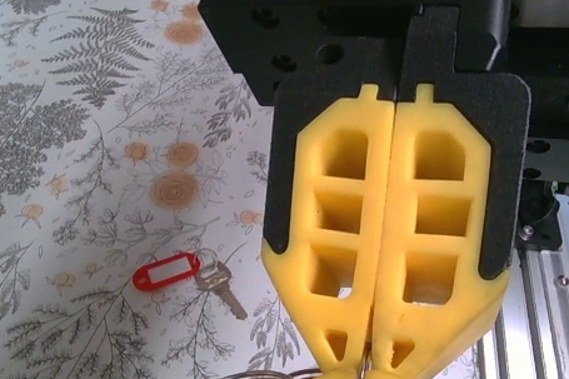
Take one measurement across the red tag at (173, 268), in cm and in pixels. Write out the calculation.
Actual span ≈ 4.9 cm
Opposite edges: (134, 284), (199, 259)
Apparent span = sqrt((199 - 134)^2 + (284 - 259)^2) = 70 px
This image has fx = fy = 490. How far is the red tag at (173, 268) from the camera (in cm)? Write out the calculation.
Distance from the camera = focal length * actual span / apparent span = 490 * 4.9 / 70 = 34.3 cm
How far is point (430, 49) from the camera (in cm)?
9.8
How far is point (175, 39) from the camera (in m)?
0.519
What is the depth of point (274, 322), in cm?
35.5
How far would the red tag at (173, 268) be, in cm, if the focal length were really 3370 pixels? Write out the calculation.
Distance from the camera = focal length * actual span / apparent span = 3370 * 4.9 / 70 = 235.9 cm
